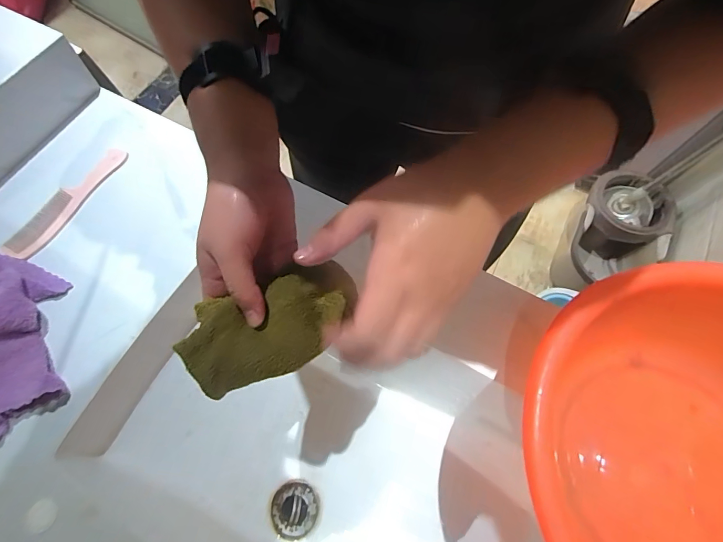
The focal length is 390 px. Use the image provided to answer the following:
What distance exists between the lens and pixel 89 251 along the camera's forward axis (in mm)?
509

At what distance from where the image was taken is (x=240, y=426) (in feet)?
1.821

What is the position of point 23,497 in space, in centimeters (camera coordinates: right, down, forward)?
(-36.1, 24.1, 39.9)

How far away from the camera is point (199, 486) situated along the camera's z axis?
1.676 feet

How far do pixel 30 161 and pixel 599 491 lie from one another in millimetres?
859

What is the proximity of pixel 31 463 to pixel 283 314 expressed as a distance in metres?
0.360

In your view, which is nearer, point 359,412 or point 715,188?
point 359,412

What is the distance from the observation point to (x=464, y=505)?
0.519 metres

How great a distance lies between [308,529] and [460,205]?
0.487m

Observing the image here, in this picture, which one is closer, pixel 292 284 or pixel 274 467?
pixel 292 284

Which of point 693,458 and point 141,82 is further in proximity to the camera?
point 141,82

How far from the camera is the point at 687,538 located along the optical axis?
431mm

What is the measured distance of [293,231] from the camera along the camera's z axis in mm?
354

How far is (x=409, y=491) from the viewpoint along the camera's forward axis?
21.29 inches

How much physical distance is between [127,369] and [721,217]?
139.3 centimetres

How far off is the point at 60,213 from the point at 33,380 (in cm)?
24.0

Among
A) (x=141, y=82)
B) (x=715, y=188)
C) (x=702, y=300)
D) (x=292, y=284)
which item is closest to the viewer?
(x=292, y=284)

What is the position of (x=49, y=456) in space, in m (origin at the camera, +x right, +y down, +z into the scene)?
(-0.348, 0.205, 0.415)

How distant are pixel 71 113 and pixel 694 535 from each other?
95.4cm

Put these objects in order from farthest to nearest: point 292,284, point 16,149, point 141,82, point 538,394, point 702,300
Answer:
point 141,82
point 16,149
point 702,300
point 538,394
point 292,284

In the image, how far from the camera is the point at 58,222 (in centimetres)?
51.7

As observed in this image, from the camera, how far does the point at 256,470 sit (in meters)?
0.544

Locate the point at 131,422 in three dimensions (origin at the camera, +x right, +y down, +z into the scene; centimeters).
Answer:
(-30.0, 19.5, 49.1)
